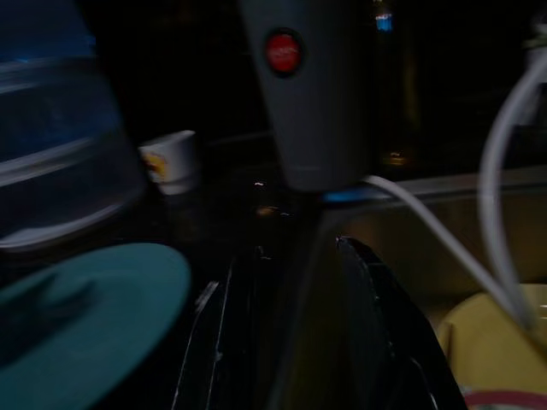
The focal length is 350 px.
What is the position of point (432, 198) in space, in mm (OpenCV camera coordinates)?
(179, 3, 384)

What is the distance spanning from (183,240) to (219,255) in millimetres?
68

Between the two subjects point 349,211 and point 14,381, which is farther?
point 349,211

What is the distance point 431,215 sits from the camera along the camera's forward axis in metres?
0.372

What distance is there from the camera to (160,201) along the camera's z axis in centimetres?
51.0

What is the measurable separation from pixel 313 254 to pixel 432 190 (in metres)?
0.163

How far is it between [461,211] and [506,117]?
13.7 cm

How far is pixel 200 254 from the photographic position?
32.9cm

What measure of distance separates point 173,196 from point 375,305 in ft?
1.538

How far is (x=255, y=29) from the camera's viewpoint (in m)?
0.348

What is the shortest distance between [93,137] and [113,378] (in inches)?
13.98

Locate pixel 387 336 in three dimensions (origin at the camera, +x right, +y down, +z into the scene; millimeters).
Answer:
(23, 29, 69)

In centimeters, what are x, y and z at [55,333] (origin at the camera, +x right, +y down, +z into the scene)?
(-16.8, 10.6, 26.0)

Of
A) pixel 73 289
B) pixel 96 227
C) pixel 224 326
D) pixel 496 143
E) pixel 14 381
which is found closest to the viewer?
pixel 224 326

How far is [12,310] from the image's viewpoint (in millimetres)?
299

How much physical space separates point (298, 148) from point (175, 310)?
0.736 feet

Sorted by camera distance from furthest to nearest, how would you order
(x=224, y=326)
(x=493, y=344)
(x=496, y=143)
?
(x=493, y=344)
(x=496, y=143)
(x=224, y=326)

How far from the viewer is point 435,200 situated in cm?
38.3

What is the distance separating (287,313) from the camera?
0.258 m

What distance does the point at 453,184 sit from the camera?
38.3 cm

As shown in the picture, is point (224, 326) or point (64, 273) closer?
point (224, 326)

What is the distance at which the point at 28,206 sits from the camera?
457 mm

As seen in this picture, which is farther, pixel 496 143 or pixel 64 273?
pixel 64 273
